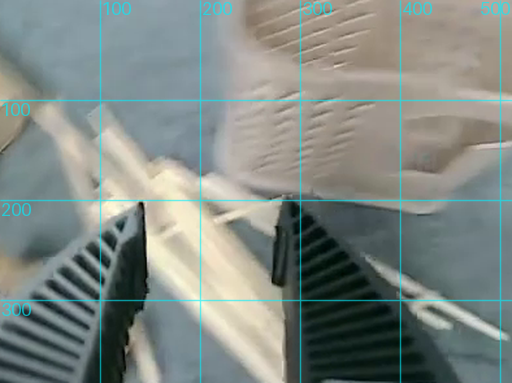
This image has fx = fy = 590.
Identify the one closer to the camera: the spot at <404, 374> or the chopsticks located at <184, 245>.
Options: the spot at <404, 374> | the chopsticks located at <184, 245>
the spot at <404, 374>
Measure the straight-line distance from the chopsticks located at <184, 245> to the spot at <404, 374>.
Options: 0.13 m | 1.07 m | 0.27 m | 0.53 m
0.27 m
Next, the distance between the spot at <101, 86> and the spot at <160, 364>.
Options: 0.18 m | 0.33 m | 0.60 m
0.18 m
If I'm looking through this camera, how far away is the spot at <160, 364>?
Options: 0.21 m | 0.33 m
0.33 m
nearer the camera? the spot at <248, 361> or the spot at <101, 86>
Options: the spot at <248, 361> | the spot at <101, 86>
the spot at <248, 361>
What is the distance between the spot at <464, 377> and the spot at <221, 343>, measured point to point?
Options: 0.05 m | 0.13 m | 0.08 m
0.13 m
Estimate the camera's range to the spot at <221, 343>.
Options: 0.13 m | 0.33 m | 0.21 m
0.33 m
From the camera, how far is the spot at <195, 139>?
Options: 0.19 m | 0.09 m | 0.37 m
0.37 m
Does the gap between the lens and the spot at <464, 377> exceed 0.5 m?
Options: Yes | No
No
